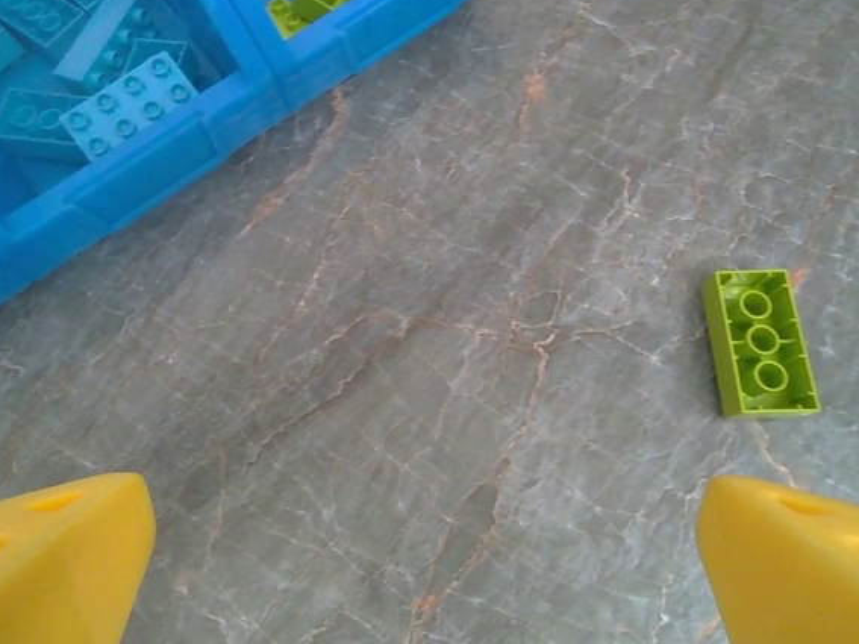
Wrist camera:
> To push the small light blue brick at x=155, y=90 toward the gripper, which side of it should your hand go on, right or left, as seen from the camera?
left
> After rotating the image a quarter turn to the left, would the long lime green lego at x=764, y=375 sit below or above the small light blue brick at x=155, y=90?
above
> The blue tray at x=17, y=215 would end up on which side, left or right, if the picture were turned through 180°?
right
